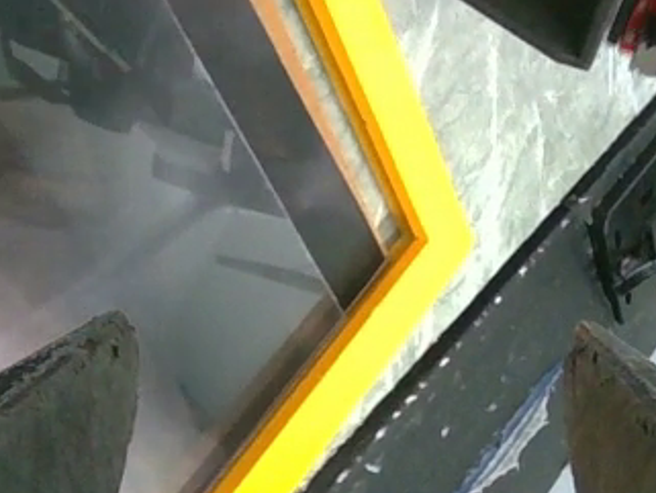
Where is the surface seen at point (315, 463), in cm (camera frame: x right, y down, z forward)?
(-0.3, 7.4, 30.4)

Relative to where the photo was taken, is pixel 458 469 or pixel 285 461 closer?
pixel 285 461

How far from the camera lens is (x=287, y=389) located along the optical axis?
0.29 meters

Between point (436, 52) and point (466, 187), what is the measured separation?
2.19 inches

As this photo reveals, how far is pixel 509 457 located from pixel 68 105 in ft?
0.84

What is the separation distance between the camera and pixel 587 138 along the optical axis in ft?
1.34

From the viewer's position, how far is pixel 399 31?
305mm

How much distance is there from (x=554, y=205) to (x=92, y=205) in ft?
0.77

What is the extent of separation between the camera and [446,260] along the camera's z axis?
325mm

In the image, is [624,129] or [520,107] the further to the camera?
[624,129]

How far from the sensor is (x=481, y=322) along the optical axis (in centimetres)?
36.5

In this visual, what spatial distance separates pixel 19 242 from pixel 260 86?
84 mm

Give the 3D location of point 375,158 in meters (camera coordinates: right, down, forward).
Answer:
(0.017, -0.030, 0.300)

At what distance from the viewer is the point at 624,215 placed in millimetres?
427

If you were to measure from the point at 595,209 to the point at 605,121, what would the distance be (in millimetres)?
43

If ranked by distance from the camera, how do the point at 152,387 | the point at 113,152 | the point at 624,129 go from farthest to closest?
the point at 624,129 → the point at 152,387 → the point at 113,152

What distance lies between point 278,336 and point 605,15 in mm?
141

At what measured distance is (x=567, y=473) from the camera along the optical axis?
0.43 metres

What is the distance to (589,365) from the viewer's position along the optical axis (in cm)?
12.9

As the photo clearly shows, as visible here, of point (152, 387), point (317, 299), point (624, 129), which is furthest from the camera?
point (624, 129)

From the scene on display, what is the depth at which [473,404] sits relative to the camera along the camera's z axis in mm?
369

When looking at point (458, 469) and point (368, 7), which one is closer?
point (368, 7)

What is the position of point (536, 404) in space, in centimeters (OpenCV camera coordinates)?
(9.6, 7.2, 40.1)
